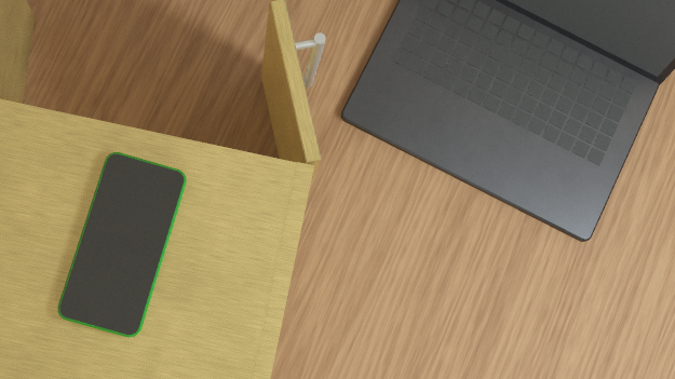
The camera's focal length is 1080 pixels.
In camera coordinates, the phone at 122,245 has a depth of 0.91 m.
The laptop at 539,53 lies at roughly 1.24 m from the camera.
The z-distance from the camera to point 430,148 is 1.21 m.
The z-distance from the camera to point 431,125 is 1.21 m.
Point 413,181 appears at a camera distance of 1.21 m.
